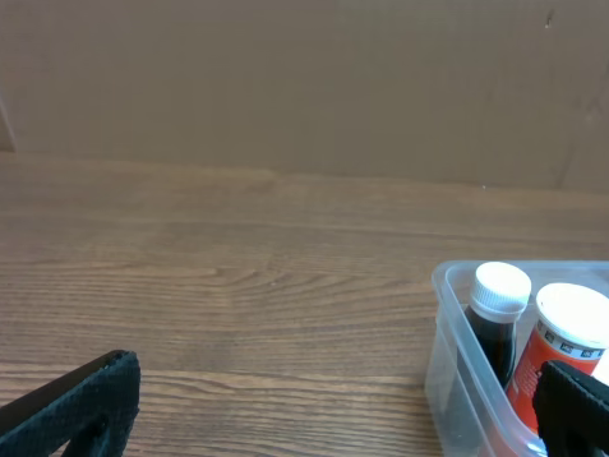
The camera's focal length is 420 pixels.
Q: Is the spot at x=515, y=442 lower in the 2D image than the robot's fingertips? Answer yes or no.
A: Yes.
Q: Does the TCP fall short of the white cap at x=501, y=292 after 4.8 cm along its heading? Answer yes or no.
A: Yes.
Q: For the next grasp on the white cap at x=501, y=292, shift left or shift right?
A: right
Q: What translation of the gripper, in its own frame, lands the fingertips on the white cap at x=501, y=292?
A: Right by 8.7 cm, down by 5.3 cm, forward by 10.9 cm.
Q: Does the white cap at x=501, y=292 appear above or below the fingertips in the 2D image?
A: Above.
